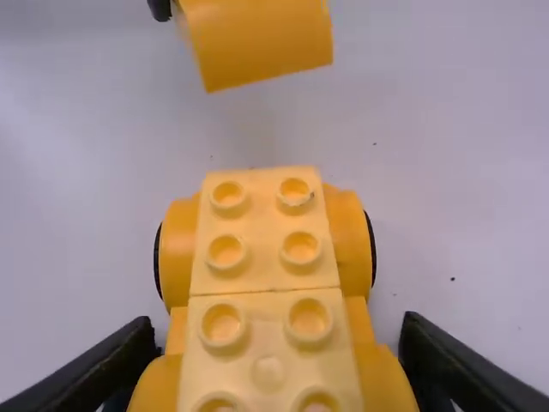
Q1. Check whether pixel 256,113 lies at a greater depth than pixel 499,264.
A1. Yes

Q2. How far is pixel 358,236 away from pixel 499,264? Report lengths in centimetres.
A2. Close to 6.4 centimeters.

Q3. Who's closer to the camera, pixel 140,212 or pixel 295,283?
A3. That would be pixel 295,283.

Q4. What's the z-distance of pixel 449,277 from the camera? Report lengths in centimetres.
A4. 11.5 centimeters, roughly.

